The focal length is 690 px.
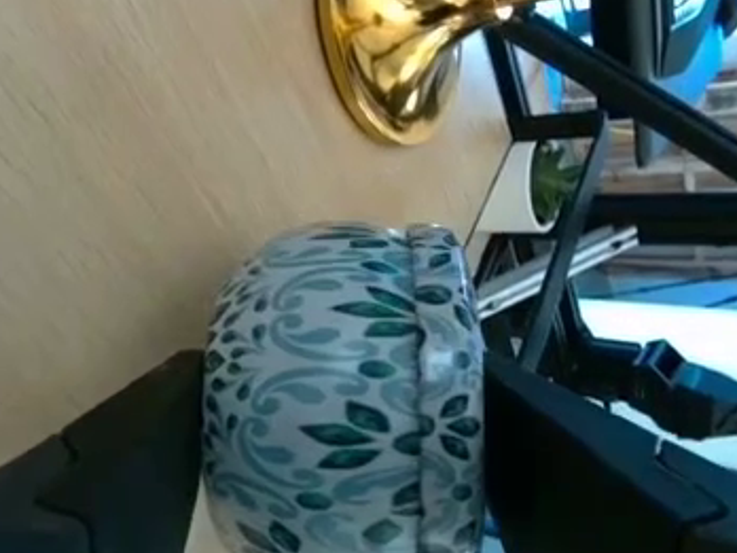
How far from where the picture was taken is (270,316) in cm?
9.1

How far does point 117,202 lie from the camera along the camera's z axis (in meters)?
0.110

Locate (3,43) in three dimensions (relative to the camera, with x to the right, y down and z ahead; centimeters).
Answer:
(-5.2, -3.4, 9.1)

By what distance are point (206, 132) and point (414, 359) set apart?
0.219 ft

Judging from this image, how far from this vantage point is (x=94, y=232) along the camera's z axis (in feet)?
0.350

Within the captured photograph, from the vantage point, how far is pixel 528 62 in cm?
63.7

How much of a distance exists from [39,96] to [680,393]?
30.10 inches

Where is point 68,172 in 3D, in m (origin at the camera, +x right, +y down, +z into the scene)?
(-0.047, -0.016, 0.101)

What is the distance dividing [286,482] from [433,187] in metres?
0.140

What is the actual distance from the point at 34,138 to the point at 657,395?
0.773 m

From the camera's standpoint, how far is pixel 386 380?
0.281 feet

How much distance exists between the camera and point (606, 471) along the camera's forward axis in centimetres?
7.3

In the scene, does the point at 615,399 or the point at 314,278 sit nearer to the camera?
the point at 314,278

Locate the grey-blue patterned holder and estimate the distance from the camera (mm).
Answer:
(342, 412), 85 mm

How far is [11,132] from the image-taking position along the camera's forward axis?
0.093m

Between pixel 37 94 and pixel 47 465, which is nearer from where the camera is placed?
pixel 47 465

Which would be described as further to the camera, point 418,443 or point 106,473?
point 418,443

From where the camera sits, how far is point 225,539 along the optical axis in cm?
9.4
